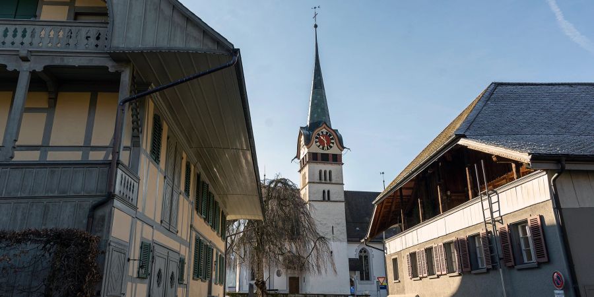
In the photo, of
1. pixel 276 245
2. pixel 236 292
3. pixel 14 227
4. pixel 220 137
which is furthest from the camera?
pixel 236 292

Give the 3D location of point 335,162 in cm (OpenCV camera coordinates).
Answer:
(556, 204, 6488)

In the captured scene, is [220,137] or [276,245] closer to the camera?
[220,137]

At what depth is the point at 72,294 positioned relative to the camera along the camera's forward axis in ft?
21.7

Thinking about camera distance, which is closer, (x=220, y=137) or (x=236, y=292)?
(x=220, y=137)

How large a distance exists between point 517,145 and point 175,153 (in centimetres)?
901

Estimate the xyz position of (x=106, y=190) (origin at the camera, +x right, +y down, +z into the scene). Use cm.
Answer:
(-330, 73, 781)

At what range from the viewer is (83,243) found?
6.83 metres

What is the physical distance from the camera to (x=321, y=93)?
6975 centimetres

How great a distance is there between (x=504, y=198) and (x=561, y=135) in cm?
232

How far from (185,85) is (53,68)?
2.66 metres

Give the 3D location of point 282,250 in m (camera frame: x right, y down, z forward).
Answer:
(-1.03, 7.06, 31.20)

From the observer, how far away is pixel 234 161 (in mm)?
15500

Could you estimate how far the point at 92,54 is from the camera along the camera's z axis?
9078mm

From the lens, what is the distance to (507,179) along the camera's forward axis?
14.1m

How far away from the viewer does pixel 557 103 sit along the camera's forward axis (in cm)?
1502

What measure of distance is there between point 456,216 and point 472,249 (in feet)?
4.48

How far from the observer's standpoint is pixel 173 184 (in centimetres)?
1246

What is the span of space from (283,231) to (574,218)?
2248 centimetres

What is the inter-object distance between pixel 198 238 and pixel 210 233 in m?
3.07

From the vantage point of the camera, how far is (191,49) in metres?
8.61

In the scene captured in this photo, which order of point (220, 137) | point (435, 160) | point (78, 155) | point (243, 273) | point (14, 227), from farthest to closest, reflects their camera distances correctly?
point (243, 273)
point (435, 160)
point (220, 137)
point (78, 155)
point (14, 227)
